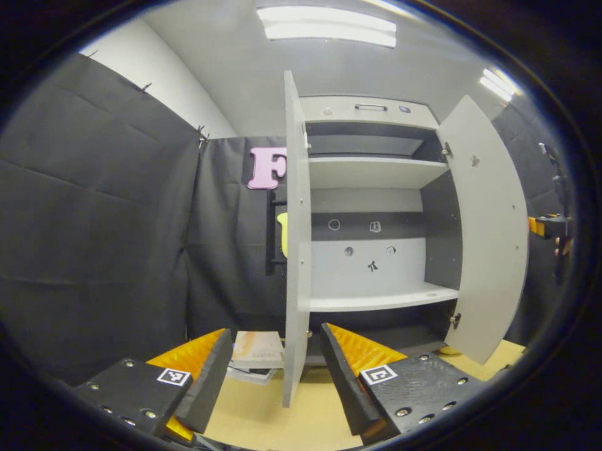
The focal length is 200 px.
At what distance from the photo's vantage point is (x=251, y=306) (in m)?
0.98

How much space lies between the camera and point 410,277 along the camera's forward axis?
76.0 cm

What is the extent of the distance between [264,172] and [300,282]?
106.7 centimetres

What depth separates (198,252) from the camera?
1013 millimetres

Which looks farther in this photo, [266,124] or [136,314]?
[266,124]

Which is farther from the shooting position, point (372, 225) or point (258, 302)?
point (258, 302)

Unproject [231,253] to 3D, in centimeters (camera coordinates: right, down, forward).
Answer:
(-37.8, 17.4, 103.2)

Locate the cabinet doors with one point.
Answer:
[486, 232]

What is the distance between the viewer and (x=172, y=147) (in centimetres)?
93.0

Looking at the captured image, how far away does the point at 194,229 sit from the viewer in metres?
1.04

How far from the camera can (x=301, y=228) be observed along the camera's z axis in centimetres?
28.9

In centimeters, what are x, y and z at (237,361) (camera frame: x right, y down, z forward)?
(-19.0, 52.7, 50.5)

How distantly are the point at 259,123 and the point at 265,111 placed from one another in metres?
0.36

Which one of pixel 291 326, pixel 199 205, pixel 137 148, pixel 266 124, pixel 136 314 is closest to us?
pixel 291 326

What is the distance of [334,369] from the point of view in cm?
9.1

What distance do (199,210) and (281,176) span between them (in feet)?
1.81

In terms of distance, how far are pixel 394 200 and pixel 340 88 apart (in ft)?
6.61

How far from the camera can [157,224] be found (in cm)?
79.8
